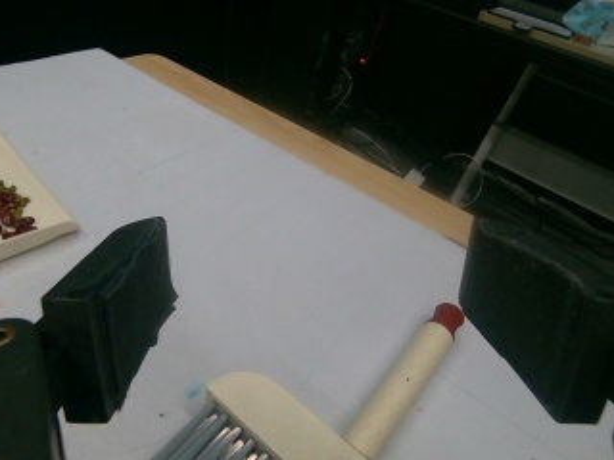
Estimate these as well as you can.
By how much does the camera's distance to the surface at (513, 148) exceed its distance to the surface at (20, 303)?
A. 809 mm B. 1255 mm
B. 1255 mm
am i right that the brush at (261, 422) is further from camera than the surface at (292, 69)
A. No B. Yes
A. No
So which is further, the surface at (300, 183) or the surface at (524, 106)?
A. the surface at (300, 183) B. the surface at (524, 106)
B. the surface at (524, 106)
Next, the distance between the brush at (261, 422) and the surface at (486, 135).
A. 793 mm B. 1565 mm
B. 1565 mm
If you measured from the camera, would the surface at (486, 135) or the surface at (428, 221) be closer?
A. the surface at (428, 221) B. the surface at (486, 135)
A. the surface at (428, 221)
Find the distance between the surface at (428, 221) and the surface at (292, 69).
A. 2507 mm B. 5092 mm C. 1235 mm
C. 1235 mm
